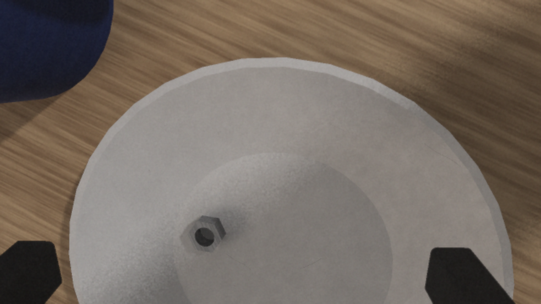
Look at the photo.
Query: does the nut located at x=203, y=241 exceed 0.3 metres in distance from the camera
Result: No
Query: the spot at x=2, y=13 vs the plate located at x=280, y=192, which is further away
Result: The plate located at x=280, y=192
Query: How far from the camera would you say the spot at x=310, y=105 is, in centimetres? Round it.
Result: 13 centimetres
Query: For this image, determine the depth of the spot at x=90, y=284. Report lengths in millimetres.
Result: 159 millimetres
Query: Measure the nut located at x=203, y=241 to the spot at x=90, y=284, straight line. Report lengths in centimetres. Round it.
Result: 5 centimetres
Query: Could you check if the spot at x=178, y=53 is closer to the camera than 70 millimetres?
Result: No
